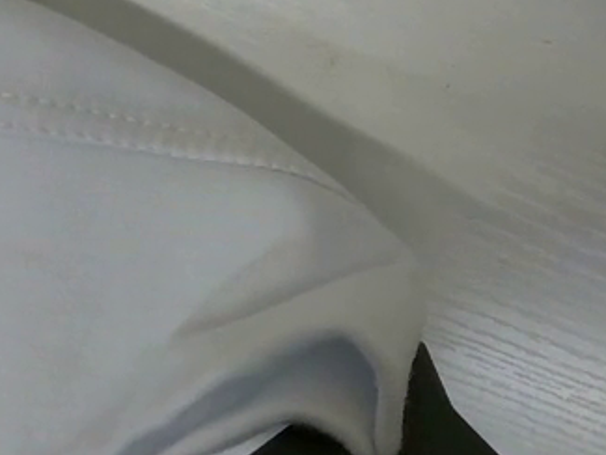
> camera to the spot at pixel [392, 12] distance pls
16.8 centimeters
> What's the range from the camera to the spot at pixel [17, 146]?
16.9 centimeters
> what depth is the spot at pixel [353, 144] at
18.1 centimeters
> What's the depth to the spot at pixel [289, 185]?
16.7 centimeters
